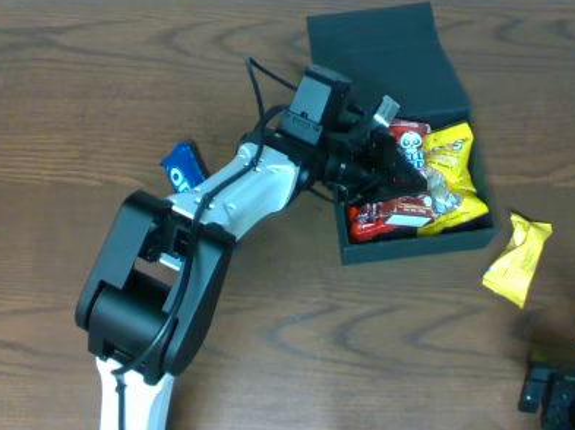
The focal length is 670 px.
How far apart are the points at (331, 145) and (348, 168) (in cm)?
3.5
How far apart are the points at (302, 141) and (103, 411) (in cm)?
34.6
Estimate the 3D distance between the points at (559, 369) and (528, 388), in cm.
3.9
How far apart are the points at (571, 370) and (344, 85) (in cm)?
39.0
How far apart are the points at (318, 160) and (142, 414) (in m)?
0.316
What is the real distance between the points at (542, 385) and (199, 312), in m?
0.400
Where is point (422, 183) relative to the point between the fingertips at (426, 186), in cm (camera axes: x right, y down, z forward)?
-0.7, -0.3, -1.0
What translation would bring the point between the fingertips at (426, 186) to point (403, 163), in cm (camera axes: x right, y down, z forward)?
-3.4, -2.8, -2.6
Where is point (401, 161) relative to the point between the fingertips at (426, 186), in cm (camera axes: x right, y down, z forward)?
-3.6, -2.9, -2.7
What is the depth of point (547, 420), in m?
0.707
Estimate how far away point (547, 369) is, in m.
0.705
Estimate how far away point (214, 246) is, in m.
0.506
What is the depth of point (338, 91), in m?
0.741
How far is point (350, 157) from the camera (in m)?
0.788
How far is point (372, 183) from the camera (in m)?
0.782
